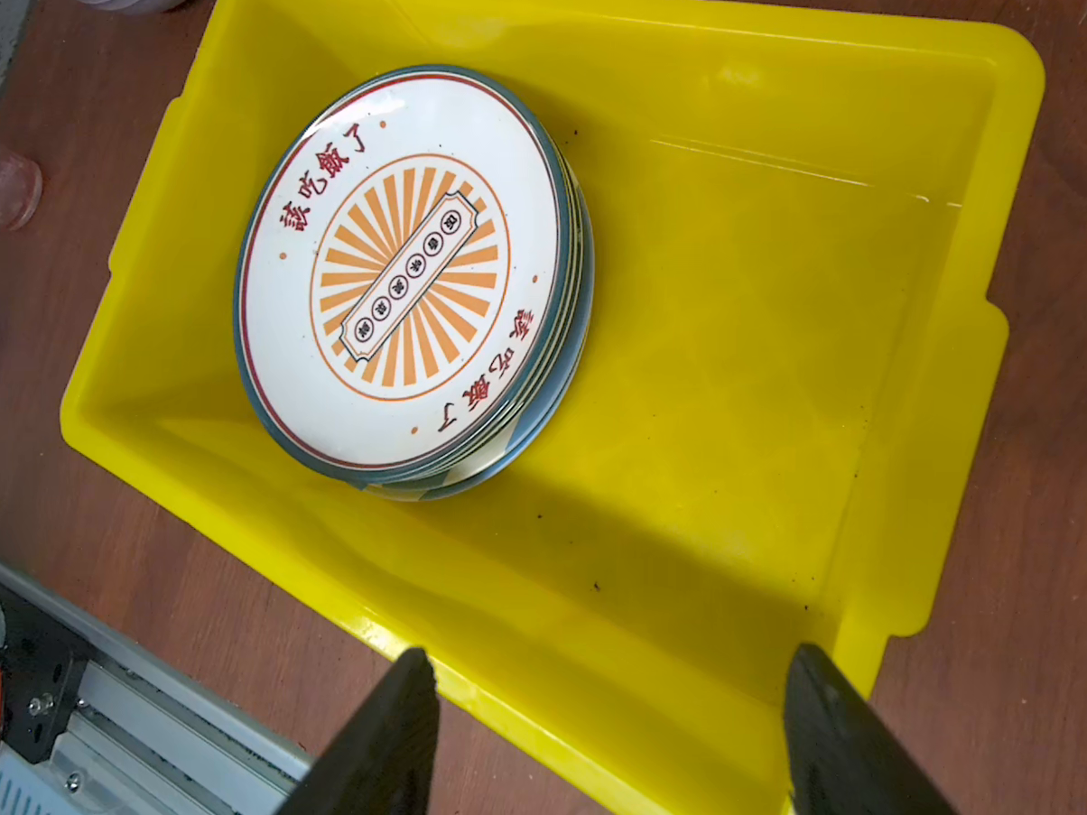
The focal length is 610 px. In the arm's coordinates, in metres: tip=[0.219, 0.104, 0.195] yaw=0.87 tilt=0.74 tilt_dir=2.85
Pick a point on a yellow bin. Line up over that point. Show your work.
Yellow bin: at (719, 518)
Where the gripper would land: (746, 539)
Gap right in the picture ≈ -0.011 m
Gap up in the picture ≈ 0.009 m
Picture right, in the arm's axes = (cos(yaw), sin(yaw)) = (cos(0.87), sin(0.87)) = (0.645, 0.764)
Picture up, in the arm's axes = (-sin(yaw), cos(yaw)) = (-0.764, 0.645)
Move = gap right × picture right + gap up × picture up = -0.011 × (0.645, 0.764) + 0.009 × (-0.764, 0.645) = (-0.014, -0.003) m
Target = tip + move = (0.219, 0.104) + (-0.014, -0.003) = (0.205, 0.101) m
Distance to move = √((-0.014)² + (-0.003)²) = 0.014 m
Lined up before the move (within 0.02 m)? 0.014 < 0.02, so yes
